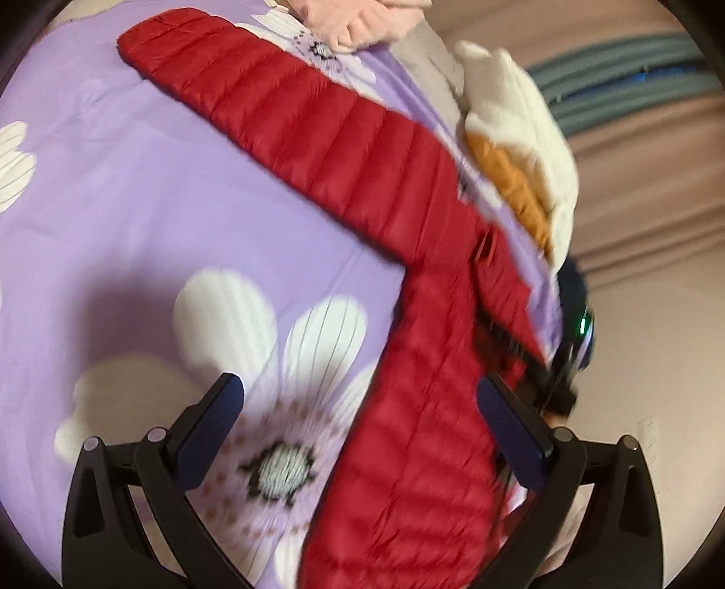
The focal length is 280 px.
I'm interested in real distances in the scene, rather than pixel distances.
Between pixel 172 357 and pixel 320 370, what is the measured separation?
102mm

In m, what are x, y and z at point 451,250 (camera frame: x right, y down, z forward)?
(0.102, -0.054, 0.309)

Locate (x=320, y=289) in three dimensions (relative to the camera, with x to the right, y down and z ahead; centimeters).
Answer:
(-3.2, -0.6, 20.9)

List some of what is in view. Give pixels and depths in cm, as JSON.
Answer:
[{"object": "red puffer jacket", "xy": [417, 407], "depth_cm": 23.1}, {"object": "purple floral bedspread", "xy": [135, 204], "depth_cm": 12.3}]

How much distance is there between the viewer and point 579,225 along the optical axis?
109.3cm

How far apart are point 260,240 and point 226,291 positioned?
0.148 ft

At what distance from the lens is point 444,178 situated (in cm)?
28.7

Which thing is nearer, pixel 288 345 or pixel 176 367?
pixel 176 367

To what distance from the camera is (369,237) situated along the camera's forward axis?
0.838 ft

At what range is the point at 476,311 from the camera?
344 mm

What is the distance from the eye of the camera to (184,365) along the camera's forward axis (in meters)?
0.131

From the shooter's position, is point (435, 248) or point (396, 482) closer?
point (396, 482)

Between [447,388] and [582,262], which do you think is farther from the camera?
[582,262]

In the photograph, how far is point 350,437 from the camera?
7.52 inches

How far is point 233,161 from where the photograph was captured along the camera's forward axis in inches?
6.89

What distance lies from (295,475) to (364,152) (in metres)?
0.263

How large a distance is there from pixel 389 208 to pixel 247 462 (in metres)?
0.226

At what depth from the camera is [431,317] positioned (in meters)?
0.268
